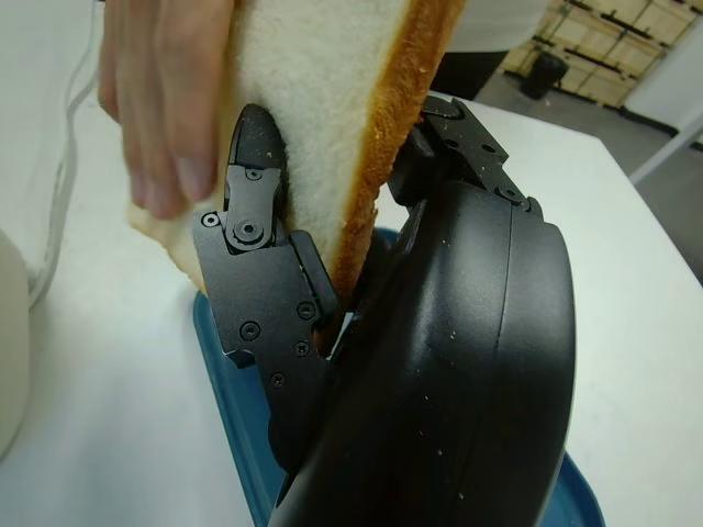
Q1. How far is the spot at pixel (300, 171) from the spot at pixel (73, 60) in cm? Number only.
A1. 33

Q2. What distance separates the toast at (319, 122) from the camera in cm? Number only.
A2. 9

